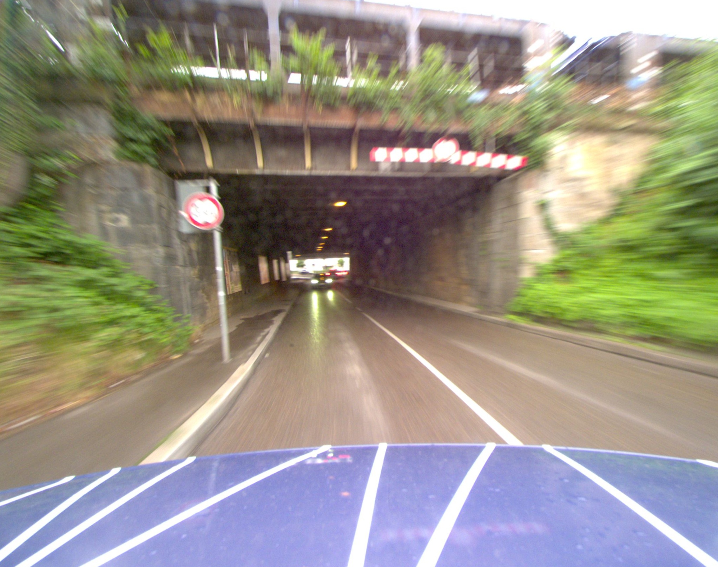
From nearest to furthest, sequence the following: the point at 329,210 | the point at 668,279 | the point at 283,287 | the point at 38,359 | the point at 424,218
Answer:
the point at 38,359
the point at 668,279
the point at 329,210
the point at 424,218
the point at 283,287

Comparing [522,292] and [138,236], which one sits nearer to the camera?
[138,236]

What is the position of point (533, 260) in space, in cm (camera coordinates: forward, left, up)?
(837, -480, 62)

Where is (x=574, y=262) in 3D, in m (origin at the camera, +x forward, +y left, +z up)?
(7.55, -5.40, 0.52)

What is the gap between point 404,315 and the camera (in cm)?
1189

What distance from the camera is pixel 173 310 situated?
302 inches

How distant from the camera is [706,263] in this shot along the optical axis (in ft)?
17.4

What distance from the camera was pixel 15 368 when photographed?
154 inches

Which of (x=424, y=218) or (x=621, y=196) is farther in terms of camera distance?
(x=424, y=218)

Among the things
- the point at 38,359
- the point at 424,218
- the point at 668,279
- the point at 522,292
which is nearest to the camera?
the point at 38,359

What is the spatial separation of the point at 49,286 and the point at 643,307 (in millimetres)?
10027

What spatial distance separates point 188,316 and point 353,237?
67.6 ft

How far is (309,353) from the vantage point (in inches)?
287

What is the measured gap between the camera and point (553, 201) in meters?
8.39

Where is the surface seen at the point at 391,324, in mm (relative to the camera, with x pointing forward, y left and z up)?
(10273, -1116, -1326)

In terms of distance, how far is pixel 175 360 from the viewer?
6673 millimetres

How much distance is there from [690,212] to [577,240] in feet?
9.51

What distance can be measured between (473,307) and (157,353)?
365 inches

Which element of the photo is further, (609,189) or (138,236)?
(609,189)

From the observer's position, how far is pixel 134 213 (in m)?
7.08

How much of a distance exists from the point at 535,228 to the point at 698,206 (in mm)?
3567

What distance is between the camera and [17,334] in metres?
4.81

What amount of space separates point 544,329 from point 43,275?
9974mm
